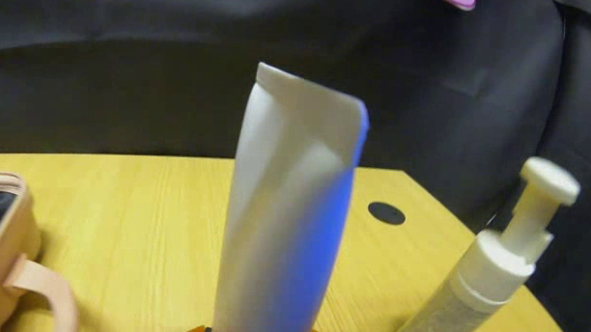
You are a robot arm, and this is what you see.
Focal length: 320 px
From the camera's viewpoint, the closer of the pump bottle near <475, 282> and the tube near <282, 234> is the tube.
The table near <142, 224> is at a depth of 0.256 meters.
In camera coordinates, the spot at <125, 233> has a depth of 0.238 meters.
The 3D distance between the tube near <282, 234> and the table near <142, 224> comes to 0.237 meters.
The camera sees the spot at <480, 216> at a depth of 0.642 meters.
